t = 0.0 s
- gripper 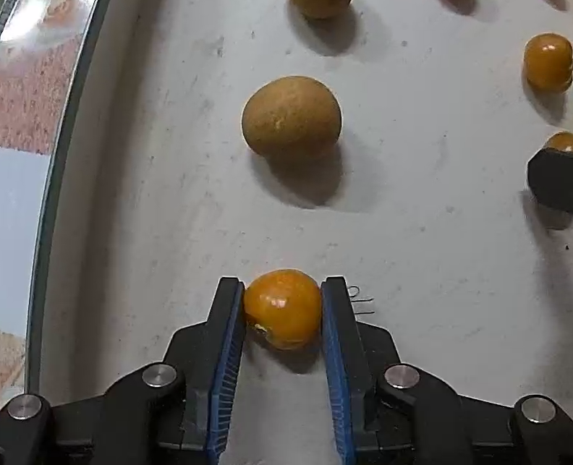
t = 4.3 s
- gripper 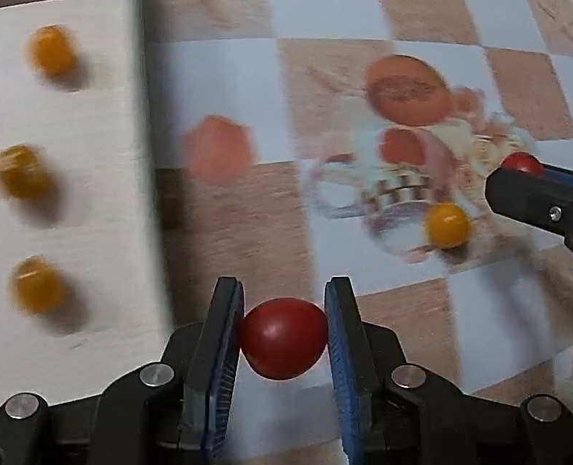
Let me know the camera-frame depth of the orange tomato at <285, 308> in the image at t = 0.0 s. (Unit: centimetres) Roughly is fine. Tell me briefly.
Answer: Approximately 12 cm.
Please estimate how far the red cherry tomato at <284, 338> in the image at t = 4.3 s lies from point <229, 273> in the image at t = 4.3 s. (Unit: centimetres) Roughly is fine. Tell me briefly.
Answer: Looks like 8 cm.
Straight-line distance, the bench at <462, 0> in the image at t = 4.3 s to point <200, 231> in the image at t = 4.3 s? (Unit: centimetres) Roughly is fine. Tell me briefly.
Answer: They're about 22 cm apart.
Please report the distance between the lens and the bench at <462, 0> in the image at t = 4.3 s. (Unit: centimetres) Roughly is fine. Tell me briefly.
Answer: Somewhere near 24 cm.
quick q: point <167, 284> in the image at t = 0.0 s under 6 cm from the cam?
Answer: No.
